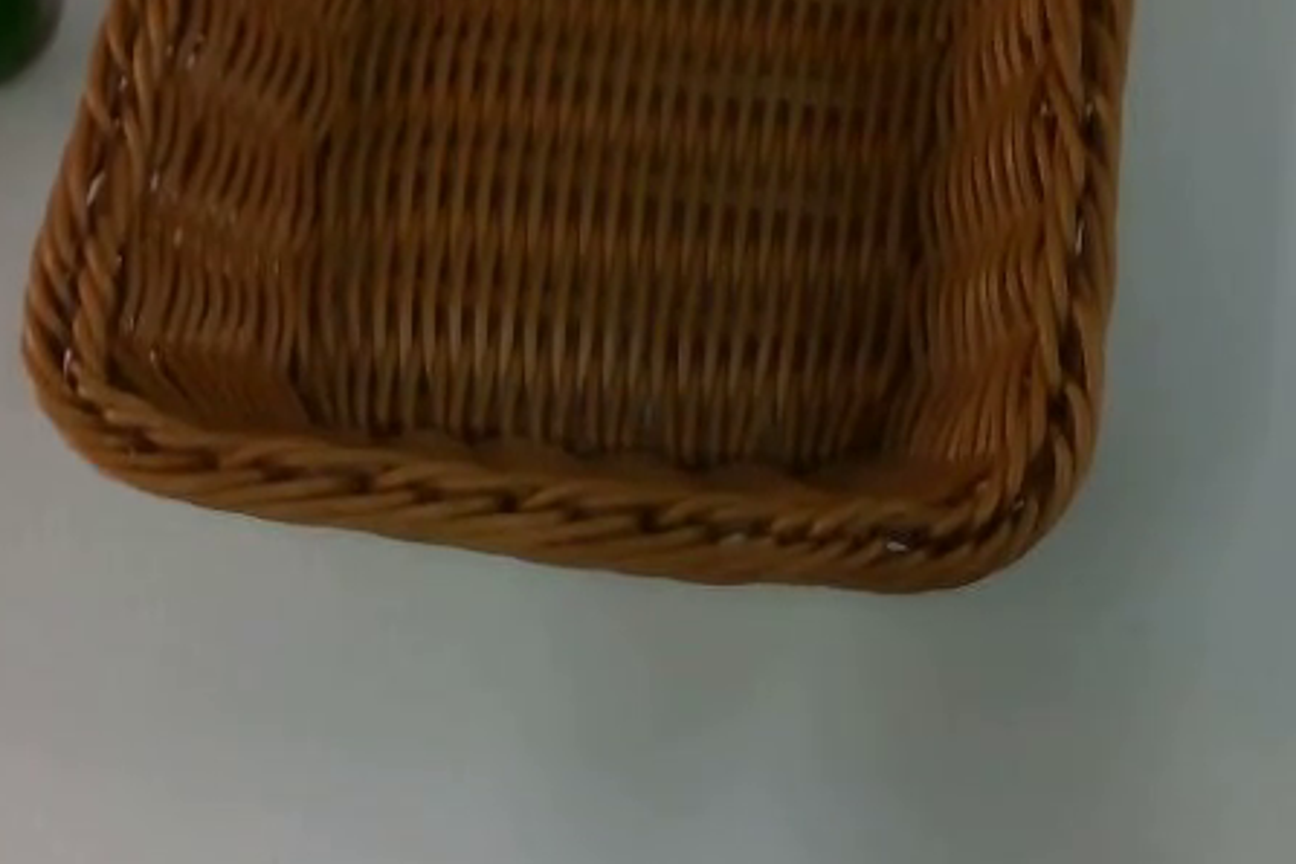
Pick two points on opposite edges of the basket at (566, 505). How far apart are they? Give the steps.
Physical size ≈ 19.9 cm
Opposite edges: (55, 177), (1118, 230)
Size in pixels = √((1118 - 55)² + (230 - 177)²) = 1064 px
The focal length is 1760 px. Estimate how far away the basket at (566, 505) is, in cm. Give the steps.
Distance from the camera = focal length · physical size / size in pixels = 1760 · 19.9 / 1064 = 32.9 cm
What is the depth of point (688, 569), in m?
0.32
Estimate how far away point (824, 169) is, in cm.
39.0
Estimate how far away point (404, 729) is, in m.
0.37
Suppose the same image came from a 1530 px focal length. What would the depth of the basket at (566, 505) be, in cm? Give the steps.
Distance from the camera = focal length · physical size / size in pixels = 1530 · 19.9 / 1064 = 28.6 cm
